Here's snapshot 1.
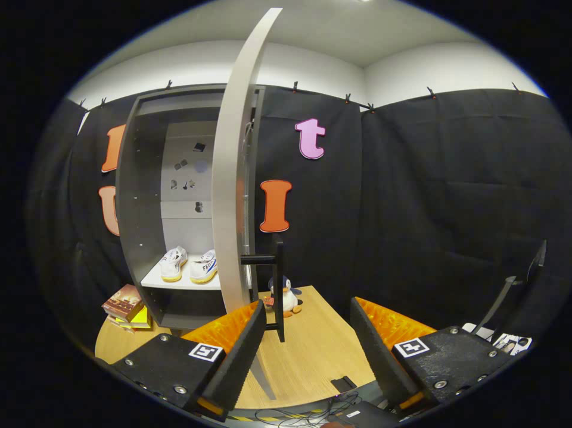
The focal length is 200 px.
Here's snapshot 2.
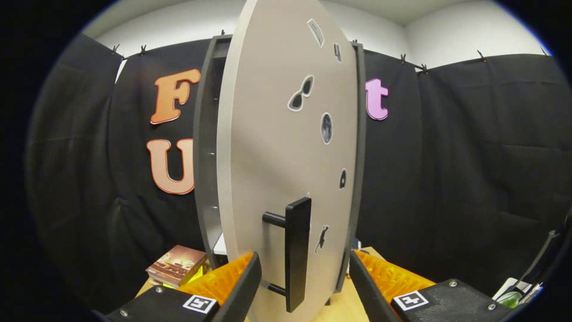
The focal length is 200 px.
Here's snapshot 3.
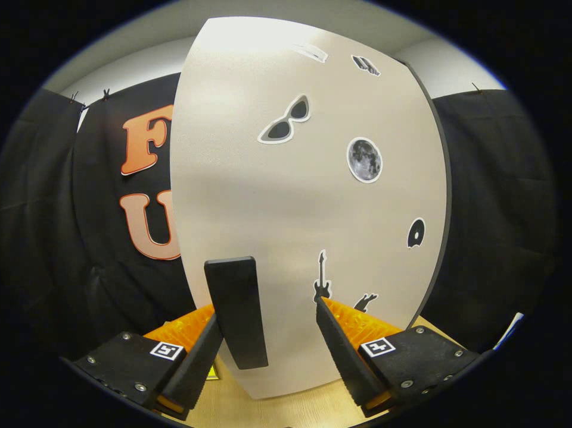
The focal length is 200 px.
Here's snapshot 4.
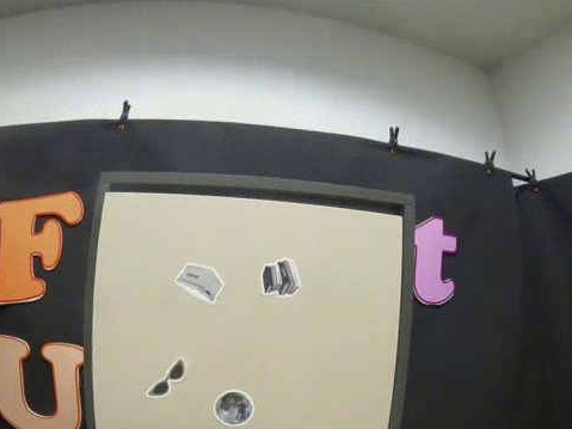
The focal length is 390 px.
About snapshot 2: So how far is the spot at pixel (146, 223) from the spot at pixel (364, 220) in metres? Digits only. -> 1.236
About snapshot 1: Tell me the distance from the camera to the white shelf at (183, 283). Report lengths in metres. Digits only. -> 0.474
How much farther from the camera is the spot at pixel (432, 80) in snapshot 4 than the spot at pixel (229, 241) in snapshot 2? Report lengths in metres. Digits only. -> 1.429
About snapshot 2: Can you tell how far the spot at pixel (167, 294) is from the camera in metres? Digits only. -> 0.064
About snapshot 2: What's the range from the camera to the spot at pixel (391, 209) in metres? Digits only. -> 0.996
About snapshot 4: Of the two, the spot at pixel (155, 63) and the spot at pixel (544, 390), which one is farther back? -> spot at pixel (155, 63)
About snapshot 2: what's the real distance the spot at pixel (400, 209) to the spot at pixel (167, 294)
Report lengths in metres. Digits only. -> 1.227
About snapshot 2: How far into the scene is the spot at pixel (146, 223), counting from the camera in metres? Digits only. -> 0.830
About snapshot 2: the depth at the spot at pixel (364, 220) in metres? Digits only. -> 0.987
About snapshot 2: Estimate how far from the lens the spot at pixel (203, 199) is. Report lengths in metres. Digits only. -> 0.405
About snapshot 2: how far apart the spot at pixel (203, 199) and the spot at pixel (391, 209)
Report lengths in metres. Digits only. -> 1.023
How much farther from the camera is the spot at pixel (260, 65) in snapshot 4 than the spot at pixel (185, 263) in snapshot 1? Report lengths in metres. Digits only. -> 0.777
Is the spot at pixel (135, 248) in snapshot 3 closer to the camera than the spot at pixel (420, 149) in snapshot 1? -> Yes.
